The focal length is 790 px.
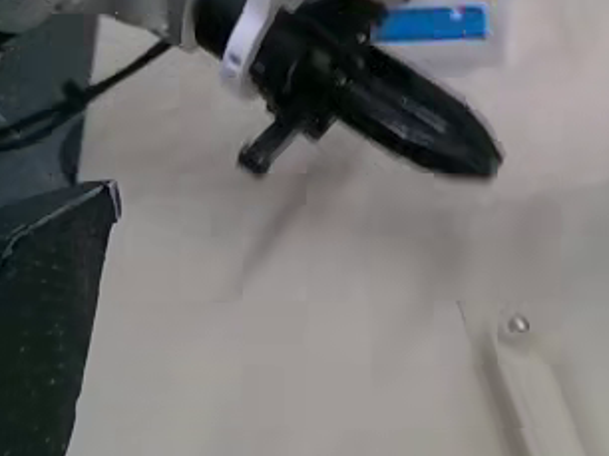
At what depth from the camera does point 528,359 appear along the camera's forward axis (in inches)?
12.44

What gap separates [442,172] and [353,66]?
5.7cm

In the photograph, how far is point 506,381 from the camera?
0.312 metres

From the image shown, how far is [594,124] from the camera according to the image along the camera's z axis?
0.432 m

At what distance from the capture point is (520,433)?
29.7 cm

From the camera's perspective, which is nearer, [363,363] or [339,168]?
[363,363]

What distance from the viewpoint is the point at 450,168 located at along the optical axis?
320 mm

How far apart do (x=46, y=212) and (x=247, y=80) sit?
0.248 metres

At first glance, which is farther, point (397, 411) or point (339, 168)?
point (339, 168)

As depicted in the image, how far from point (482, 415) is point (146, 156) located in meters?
0.245

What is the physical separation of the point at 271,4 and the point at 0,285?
0.254 m

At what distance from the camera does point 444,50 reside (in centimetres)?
49.6

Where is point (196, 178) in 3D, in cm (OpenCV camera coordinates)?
(-5.9, -2.8, 43.7)

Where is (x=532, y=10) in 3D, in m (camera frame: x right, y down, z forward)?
(0.163, -0.155, 0.539)

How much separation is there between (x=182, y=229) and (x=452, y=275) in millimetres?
140

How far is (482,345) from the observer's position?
33.0cm

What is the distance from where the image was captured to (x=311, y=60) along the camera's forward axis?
0.314 m

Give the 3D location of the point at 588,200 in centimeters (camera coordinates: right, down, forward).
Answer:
(14.2, -1.4, 38.5)

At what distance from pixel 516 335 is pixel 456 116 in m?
0.093

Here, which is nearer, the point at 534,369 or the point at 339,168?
the point at 534,369

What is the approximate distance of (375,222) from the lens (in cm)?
39.4
